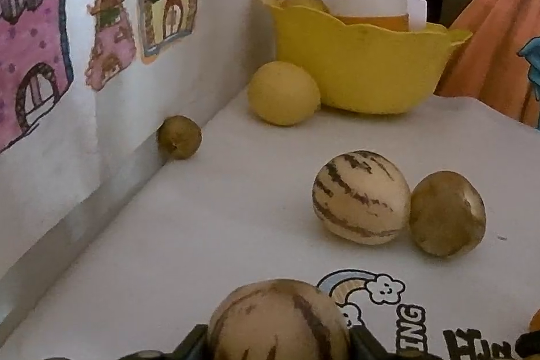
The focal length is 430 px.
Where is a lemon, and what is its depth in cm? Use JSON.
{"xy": [282, 92], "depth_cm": 34.2}
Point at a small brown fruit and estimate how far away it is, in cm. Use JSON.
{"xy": [179, 137], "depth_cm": 27.5}
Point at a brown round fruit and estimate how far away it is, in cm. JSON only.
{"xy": [446, 213], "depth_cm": 21.7}
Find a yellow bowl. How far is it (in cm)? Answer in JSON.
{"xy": [362, 60], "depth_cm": 34.5}
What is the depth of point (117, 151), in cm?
21.4
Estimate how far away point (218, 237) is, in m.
0.230
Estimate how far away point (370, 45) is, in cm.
33.0
